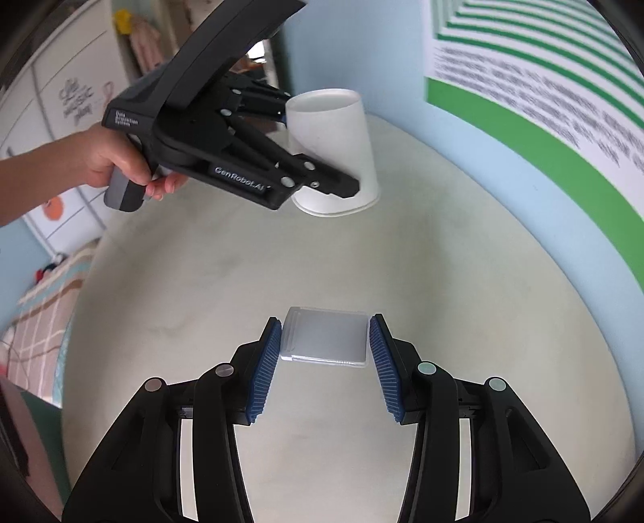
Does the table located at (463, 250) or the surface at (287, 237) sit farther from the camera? the surface at (287, 237)
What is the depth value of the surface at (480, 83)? about 22.6 centimeters
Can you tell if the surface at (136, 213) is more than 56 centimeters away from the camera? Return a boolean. false
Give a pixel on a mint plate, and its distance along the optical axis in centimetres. no mint plate visible
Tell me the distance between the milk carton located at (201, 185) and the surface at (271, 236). no milk carton in view
